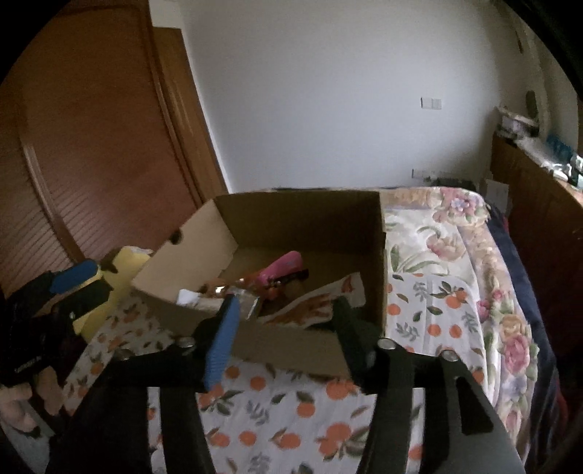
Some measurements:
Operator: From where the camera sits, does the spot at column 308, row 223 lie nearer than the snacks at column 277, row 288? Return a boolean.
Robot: False
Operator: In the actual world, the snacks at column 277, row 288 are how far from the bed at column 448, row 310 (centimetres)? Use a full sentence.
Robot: The Euclidean distance from the snacks at column 277, row 288 to the bed at column 448, row 310 measures 26.1 centimetres.
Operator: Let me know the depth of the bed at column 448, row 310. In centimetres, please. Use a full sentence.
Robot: The camera sees the bed at column 448, row 310 at a depth of 25.2 centimetres.
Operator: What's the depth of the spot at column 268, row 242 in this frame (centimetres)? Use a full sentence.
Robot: From the viewpoint of this photo, the spot at column 268, row 242 is 43.6 centimetres away.
